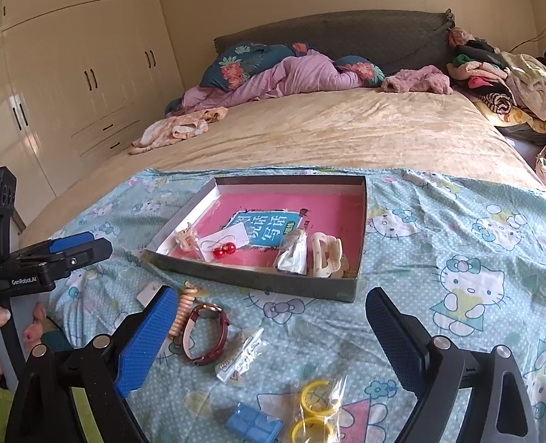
The range from the camera to the blue clip @ (253, 427) is 16 cm.
Of the shallow dark box @ (256, 277) and the bag @ (314, 415), the more remote from the camera is the shallow dark box.
The vector from the brown-strap watch @ (208, 334) to the bag @ (314, 415) has a length of 15 cm.
By my estimate, the bagged comb @ (238, 356) is 22 cm from the camera.
